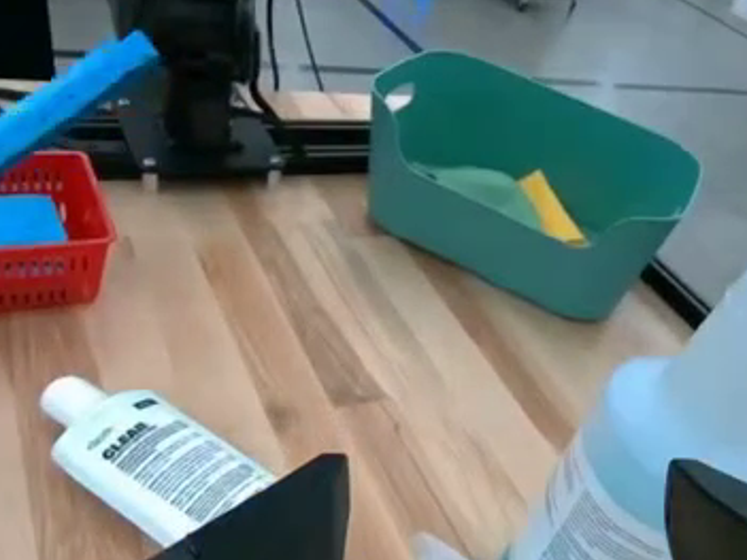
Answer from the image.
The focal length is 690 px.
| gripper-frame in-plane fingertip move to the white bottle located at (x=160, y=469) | 154 mm to the left, then 115 mm down |
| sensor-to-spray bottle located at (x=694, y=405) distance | 265 mm |
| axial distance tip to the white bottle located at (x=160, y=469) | 213 mm |
